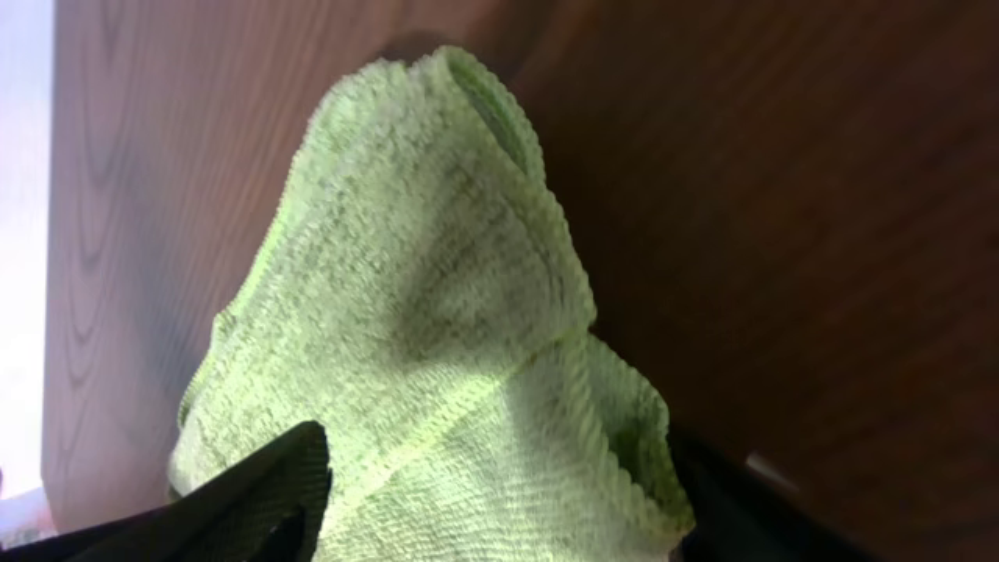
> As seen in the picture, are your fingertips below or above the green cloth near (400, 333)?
In the picture, the fingertips are below the green cloth near (400, 333).
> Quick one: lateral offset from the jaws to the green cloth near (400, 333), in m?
Around 0.021 m to the left.
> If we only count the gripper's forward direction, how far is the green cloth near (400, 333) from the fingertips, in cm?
Approximately 2.7 cm.
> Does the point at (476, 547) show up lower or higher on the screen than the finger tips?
In the frame, the point at (476, 547) appears lower than the finger tips.
